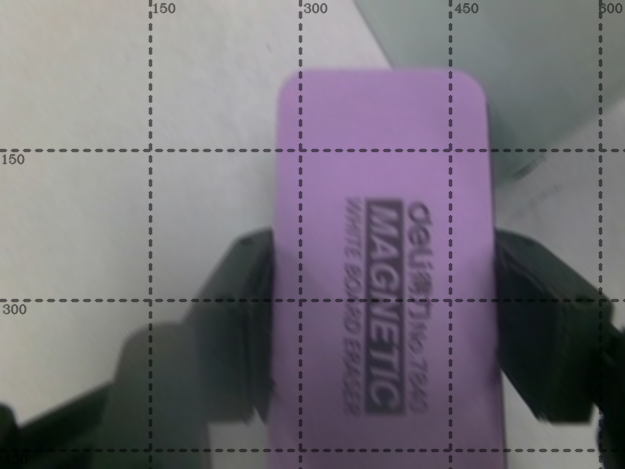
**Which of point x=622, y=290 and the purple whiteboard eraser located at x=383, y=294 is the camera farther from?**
Point x=622, y=290 lies farther out.

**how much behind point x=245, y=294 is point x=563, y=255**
Something like 5.2 centimetres.

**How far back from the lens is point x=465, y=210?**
Maybe 8.8 centimetres.

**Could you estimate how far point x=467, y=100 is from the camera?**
Close to 9.0 centimetres.

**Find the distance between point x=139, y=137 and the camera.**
That's 14.7 centimetres.

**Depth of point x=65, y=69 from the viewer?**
It's roughly 15.5 centimetres from the lens.

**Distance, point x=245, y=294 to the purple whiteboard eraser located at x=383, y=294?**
I'd say 2.9 centimetres.

